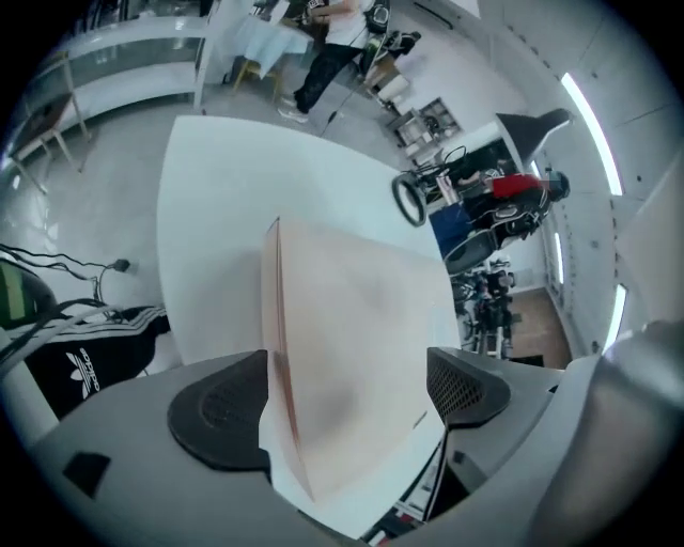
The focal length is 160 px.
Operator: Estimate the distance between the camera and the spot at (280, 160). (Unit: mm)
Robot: 192 mm
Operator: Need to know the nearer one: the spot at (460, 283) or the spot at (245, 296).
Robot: The spot at (245, 296)
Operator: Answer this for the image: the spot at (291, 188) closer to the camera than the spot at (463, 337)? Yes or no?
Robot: Yes
